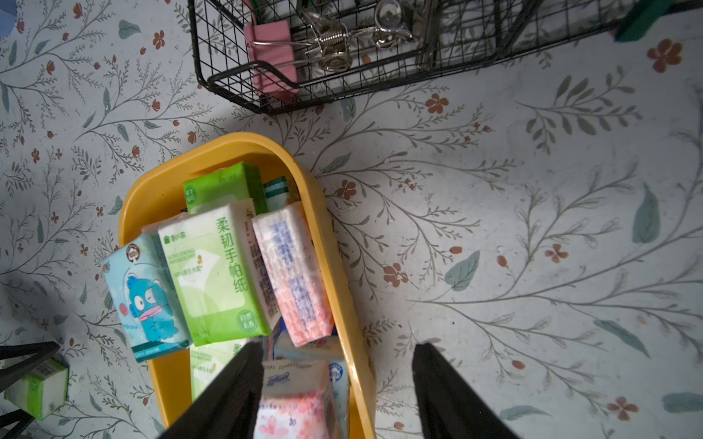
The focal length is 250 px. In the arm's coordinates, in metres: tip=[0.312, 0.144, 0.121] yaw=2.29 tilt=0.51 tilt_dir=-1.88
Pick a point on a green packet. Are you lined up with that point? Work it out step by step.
Green packet: pixel (233, 183)
Spot straight below the gripper: (381, 275)
Gap right in the picture ≈ -0.097 m
Gap up in the picture ≈ 0.067 m
Picture right, in the arm's axes = (cos(yaw), sin(yaw)) = (cos(2.29), sin(2.29)) = (-0.659, 0.752)
Picture up, in the arm's axes = (-sin(yaw), cos(yaw)) = (-0.752, -0.659)
Move = gap right × picture right + gap up × picture up = -0.097 × (-0.659, 0.752) + 0.067 × (-0.752, -0.659) = (0.014, -0.117) m
Target = tip + move = (0.312, 0.144) + (0.014, -0.117) = (0.326, 0.027) m
Length of the move = √(0.014² + (-0.117)²) = 0.118 m
Lined up (within 0.02 m)? 0.118 ≥ 0.02, so no
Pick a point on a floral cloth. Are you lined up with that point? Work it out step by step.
Floral cloth: pixel (511, 182)
Spot straight below the gripper: (381, 275)
Gap right in the picture ≈ 0.093 m
Gap up in the picture ≈ 0.071 m
Picture right, in the arm's axes = (cos(yaw), sin(yaw)) = (cos(2.29), sin(2.29)) = (-0.659, 0.752)
Picture up, in the arm's axes = (-sin(yaw), cos(yaw)) = (-0.752, -0.659)
Move = gap right × picture right + gap up × picture up = 0.093 × (-0.659, 0.752) + 0.071 × (-0.752, -0.659) = (-0.115, 0.023) m
Target = tip + move = (0.312, 0.144) + (-0.115, 0.023) = (0.197, 0.167) m
Length of the move = √((-0.115)² + 0.023²) = 0.117 m
Lined up (within 0.02 m)? 0.117 ≥ 0.02, so no
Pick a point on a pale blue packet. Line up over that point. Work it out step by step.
Pale blue packet: pixel (135, 269)
Spot straight below the gripper: (381, 275)
Gap right in the picture ≈ -0.146 m
Gap up in the picture ≈ 0.014 m
Picture right, in the arm's axes = (cos(yaw), sin(yaw)) = (cos(2.29), sin(2.29)) = (-0.659, 0.752)
Picture up, in the arm's axes = (-sin(yaw), cos(yaw)) = (-0.752, -0.659)
Move = gap right × picture right + gap up × picture up = -0.146 × (-0.659, 0.752) + 0.014 × (-0.752, -0.659) = (0.086, -0.119) m
Target = tip + move = (0.312, 0.144) + (0.086, -0.119) = (0.398, 0.025) m
Length of the move = √(0.086² + (-0.119)²) = 0.147 m
Lined up before the move (within 0.02 m)? 0.147 ≥ 0.02, so no
